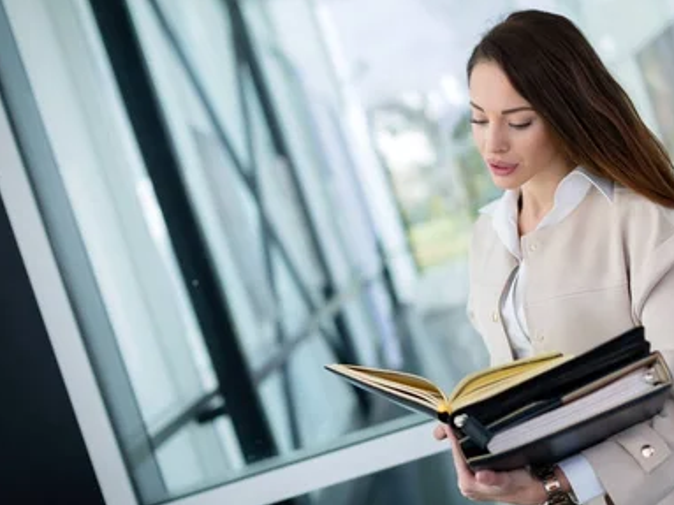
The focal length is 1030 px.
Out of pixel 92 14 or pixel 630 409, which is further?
pixel 92 14

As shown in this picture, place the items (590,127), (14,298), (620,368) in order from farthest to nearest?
(14,298) → (590,127) → (620,368)

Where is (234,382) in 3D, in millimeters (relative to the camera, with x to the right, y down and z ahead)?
(-251, 320, 2522)

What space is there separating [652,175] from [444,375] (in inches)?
40.6

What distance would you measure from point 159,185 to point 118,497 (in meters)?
0.74

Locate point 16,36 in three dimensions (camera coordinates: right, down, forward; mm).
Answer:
(-764, -516, 2463)

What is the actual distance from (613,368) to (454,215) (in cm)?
115

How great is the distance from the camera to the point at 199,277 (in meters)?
2.50

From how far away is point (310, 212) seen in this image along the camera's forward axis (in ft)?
8.19

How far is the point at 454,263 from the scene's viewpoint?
8.14ft

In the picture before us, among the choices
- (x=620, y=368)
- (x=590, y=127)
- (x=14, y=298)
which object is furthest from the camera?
(x=14, y=298)

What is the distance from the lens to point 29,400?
2.40 meters

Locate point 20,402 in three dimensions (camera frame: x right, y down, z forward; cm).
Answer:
(-74, 35, 240)

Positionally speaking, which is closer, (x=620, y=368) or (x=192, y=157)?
(x=620, y=368)

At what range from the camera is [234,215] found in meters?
2.50

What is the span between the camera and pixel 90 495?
2407 millimetres

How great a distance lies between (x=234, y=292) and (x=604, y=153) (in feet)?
3.75

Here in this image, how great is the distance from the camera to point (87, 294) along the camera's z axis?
244 centimetres

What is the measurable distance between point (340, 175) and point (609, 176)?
3.17ft

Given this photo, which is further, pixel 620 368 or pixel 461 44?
pixel 461 44

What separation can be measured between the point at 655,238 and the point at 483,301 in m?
0.37

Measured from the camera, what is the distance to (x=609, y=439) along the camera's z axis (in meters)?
1.45

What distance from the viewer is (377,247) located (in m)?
2.49
